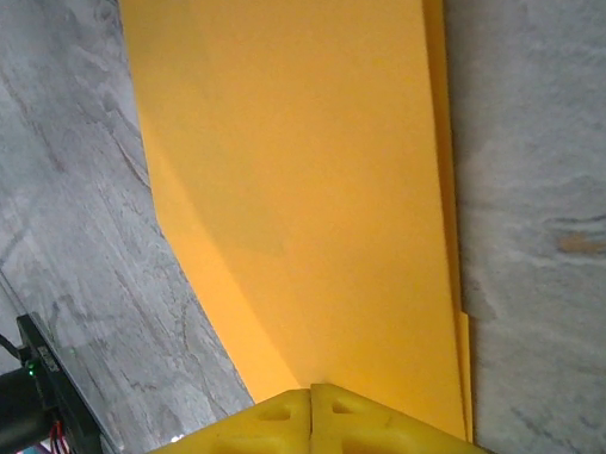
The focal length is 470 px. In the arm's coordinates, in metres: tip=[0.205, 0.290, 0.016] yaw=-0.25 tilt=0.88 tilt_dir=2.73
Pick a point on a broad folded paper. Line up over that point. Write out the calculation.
Broad folded paper: pixel (305, 163)
Going straight down, the gripper lands at: (325, 404)
Gap right in the image ≈ -0.002 m
Gap up in the image ≈ 0.050 m
Image right, in the arm's axes = (cos(yaw), sin(yaw)) = (cos(-0.25), sin(-0.25)) = (0.969, -0.247)
Image up, in the arm's axes = (-sin(yaw), cos(yaw)) = (0.247, 0.969)
Move = gap right × image right + gap up × image up = -0.002 × (0.969, -0.247) + 0.050 × (0.247, 0.969) = (0.010, 0.049) m
Target = tip + move = (0.205, 0.290) + (0.010, 0.049) = (0.215, 0.339) m
Length of the move = √(0.010² + 0.049²) = 0.050 m
Lined up before moving (within 0.02 m)? 0.050 ≥ 0.02, so no
